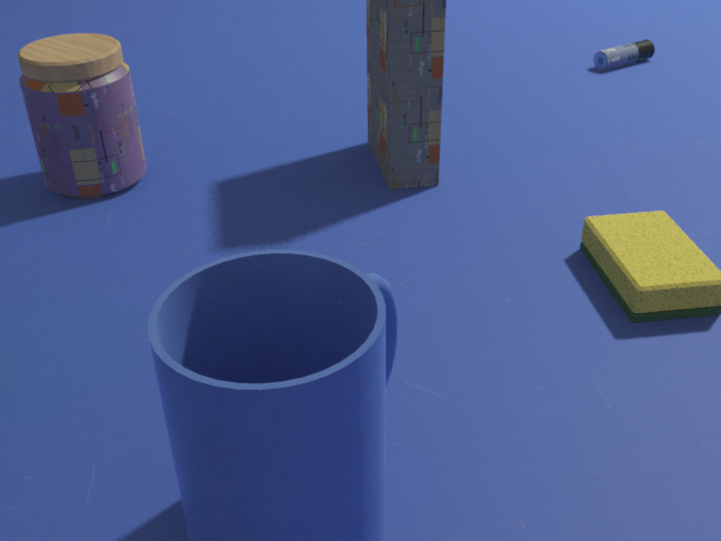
1. Compute the depth of the mug at pixel [281, 431] in camera coordinates. Use inches. Roughly is fine.
approx. 11 in
2. Determine whether the battery at pixel [624, 54] or point [666, 367] is closer to the camera.
point [666, 367]
3. Which would the camera see as farther away: the jar at pixel [82, 114] or the sponge at pixel [652, 267]?
the jar
4. Let me know the depth of point [282, 154]. Use inches. Roughly is fine.
approx. 27 in
